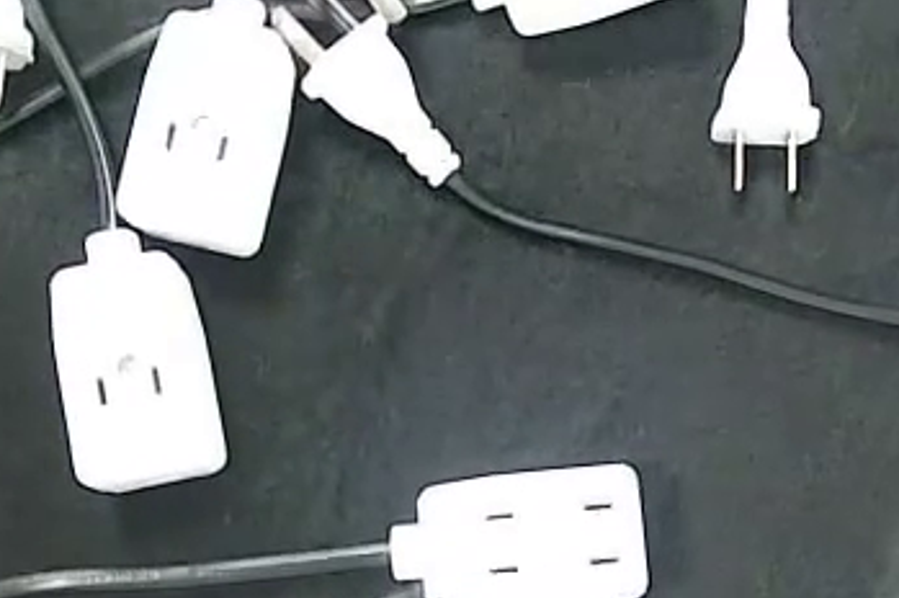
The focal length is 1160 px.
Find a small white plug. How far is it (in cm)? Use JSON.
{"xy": [771, 112], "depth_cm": 27.5}
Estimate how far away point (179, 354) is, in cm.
26.5
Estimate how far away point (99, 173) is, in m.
0.273
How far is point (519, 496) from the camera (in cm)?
26.4
